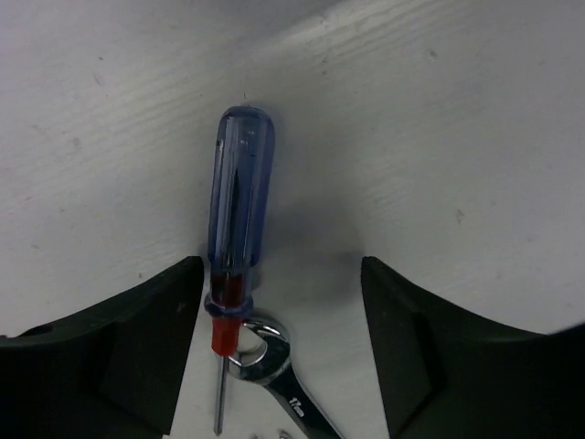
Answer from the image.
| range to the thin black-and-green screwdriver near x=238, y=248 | not in frame |
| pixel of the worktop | x=440, y=137 |
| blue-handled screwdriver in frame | Y |
